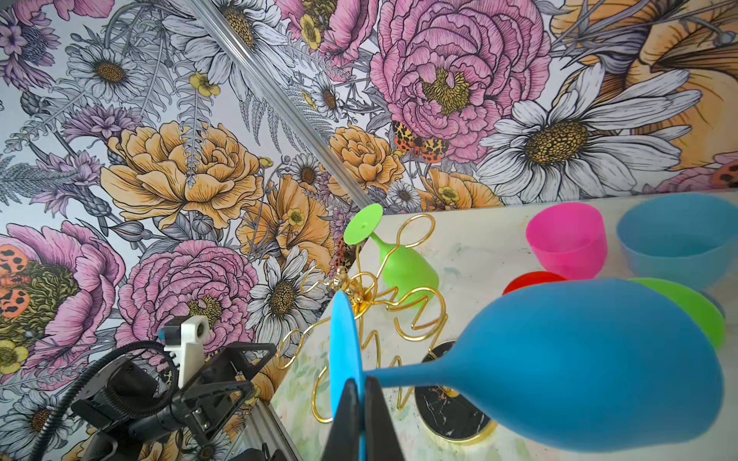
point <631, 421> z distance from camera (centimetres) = 10.8
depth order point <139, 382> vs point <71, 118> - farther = point <71, 118>
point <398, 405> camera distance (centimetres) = 49.9
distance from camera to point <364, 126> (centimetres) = 73.4
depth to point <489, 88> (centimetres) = 47.8
